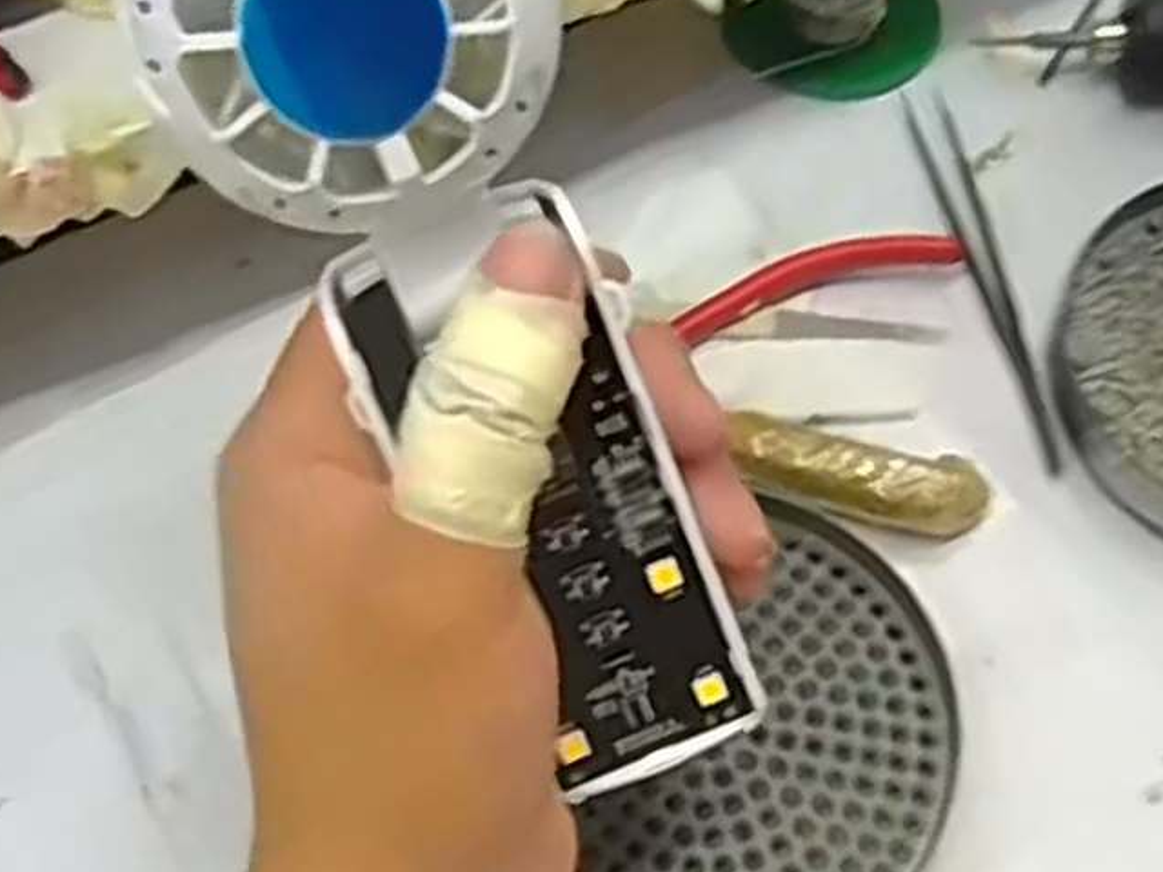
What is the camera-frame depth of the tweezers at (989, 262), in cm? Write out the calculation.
Edge pixels: (913, 101), (1062, 471)
Physical size across the view ≈ 11.2 cm
Apparent size = √((1062 − 913)² + (471 − 101)²) = 399 px
Focal length ≈ 1420 px
Depth = focal length × physical size ÷ apparent size = 1420 × 11.2 ÷ 399 = 39.9 cm
